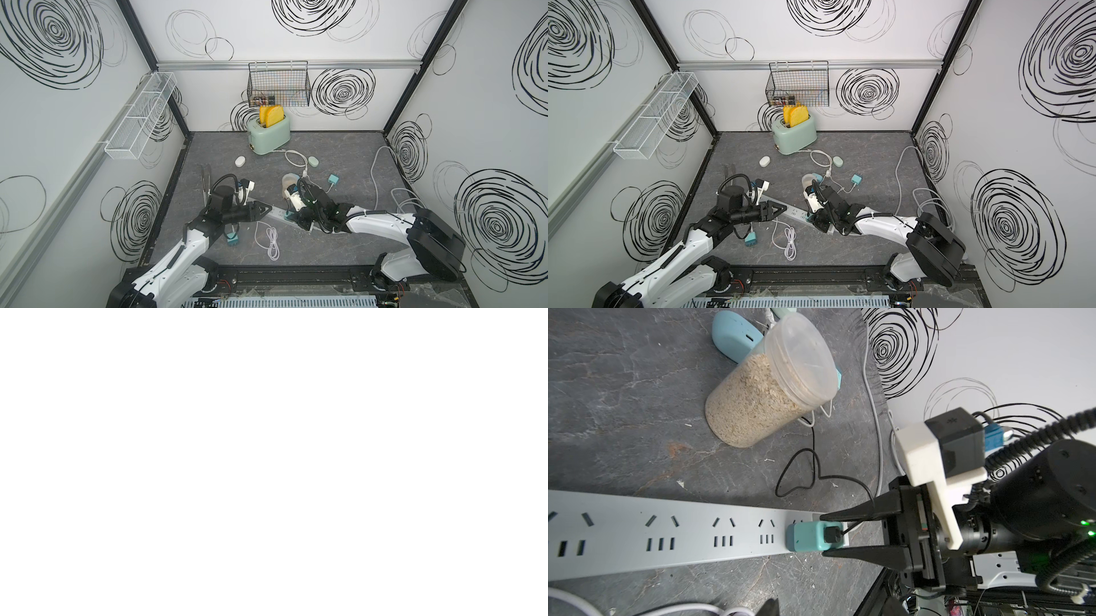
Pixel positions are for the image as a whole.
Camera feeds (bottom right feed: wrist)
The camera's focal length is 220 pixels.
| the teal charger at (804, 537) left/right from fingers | Left by 0.028 m |
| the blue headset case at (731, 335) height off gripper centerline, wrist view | Up by 0.112 m |
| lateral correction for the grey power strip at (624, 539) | Left |
